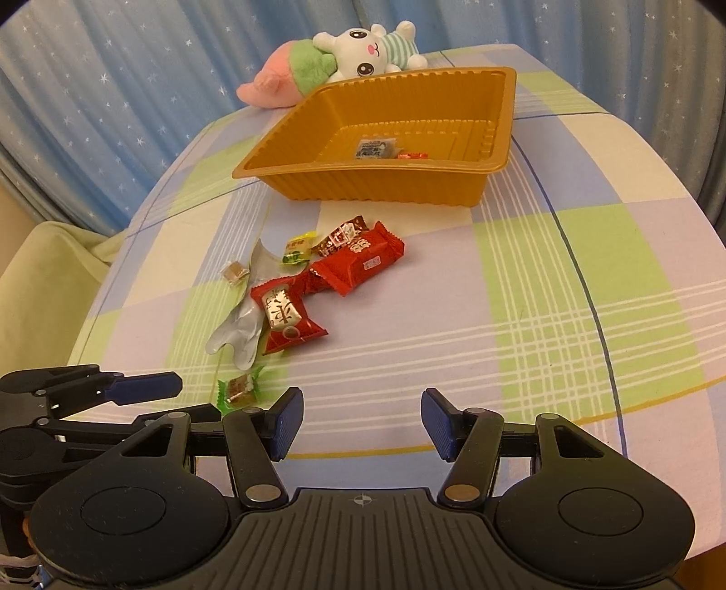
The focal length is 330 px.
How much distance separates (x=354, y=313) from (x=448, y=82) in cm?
30.0

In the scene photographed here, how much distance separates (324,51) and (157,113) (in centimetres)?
61.1

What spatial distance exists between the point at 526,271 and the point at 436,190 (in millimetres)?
101

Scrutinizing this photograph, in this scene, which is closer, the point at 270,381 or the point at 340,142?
the point at 270,381

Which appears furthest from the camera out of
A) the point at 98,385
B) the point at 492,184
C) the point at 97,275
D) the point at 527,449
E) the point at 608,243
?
the point at 97,275

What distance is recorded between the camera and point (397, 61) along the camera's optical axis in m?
0.484

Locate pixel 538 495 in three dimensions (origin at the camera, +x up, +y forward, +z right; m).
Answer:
(-0.035, 0.052, 0.034)

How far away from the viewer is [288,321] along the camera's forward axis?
0.235 meters

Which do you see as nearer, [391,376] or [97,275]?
[391,376]

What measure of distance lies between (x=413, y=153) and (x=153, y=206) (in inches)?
19.39

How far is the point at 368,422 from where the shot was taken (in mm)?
205

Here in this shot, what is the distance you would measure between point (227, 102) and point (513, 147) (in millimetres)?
787

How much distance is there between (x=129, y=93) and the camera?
0.655 meters

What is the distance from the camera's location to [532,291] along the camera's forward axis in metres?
0.215

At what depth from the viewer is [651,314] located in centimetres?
17.1

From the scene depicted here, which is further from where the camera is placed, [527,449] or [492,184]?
[492,184]

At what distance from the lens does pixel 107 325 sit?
0.380 meters

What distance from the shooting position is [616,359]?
16.8 centimetres

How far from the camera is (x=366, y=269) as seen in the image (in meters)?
0.255

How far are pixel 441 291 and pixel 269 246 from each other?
0.615ft

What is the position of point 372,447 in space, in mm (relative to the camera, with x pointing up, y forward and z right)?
(-81, 196, 6)

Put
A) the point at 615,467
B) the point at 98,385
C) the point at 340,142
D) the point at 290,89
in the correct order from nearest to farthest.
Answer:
the point at 615,467 < the point at 98,385 < the point at 340,142 < the point at 290,89

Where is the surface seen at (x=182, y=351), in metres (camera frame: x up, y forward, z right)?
(-0.035, 0.296, -0.174)
